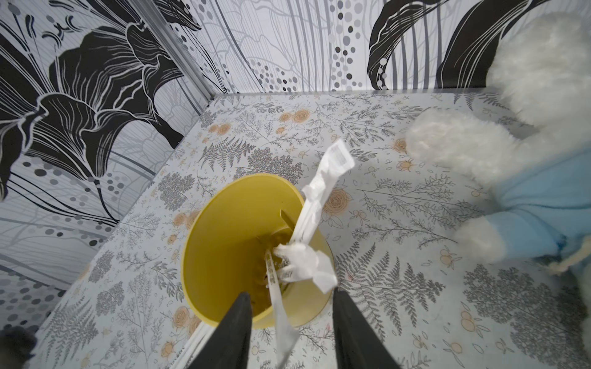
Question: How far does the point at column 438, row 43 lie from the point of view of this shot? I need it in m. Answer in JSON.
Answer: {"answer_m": 0.343}

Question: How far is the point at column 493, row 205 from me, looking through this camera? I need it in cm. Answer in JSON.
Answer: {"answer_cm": 25.2}

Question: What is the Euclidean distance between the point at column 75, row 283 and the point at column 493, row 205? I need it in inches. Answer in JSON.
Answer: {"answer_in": 29.6}

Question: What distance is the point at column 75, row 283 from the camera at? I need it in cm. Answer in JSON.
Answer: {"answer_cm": 43.9}

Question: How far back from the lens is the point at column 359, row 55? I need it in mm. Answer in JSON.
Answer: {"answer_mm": 412}

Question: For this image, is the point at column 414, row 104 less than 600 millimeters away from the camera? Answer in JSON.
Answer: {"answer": true}

